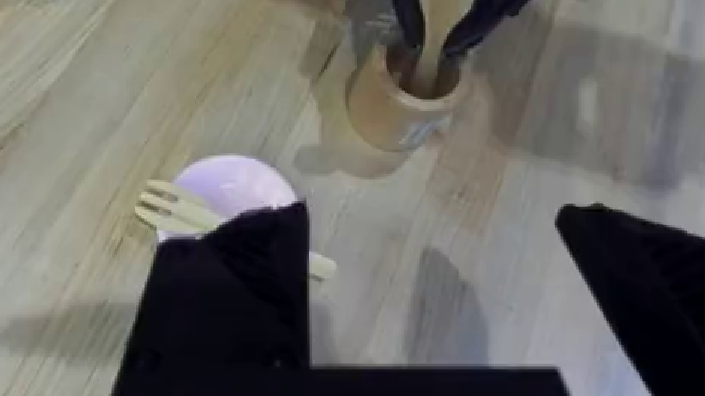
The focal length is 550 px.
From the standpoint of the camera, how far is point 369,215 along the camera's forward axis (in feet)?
1.095

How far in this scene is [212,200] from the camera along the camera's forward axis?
30.7cm

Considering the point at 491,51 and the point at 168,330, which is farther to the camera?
the point at 491,51

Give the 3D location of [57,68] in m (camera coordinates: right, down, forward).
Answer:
(-0.175, -0.077, 0.310)

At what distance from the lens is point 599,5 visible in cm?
43.4

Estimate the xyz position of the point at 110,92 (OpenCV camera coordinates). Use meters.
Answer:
(-0.145, -0.063, 0.314)

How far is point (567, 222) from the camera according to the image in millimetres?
172

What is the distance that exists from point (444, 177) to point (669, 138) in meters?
0.180

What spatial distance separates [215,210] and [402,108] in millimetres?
120

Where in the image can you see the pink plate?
[236, 183]

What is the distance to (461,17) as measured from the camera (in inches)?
10.17

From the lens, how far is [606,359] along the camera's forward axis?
0.345m

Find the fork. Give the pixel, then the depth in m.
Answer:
[183,213], 0.286 m

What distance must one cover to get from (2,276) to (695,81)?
487mm

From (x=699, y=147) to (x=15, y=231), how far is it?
45.3 cm

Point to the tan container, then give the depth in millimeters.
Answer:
(401, 107), 302 millimeters

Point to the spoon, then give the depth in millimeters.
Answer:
(438, 11), 260 millimeters

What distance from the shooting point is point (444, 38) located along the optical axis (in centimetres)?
27.6

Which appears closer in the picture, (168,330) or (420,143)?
(168,330)

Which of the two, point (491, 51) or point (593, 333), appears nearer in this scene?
point (593, 333)

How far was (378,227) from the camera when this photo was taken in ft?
1.092
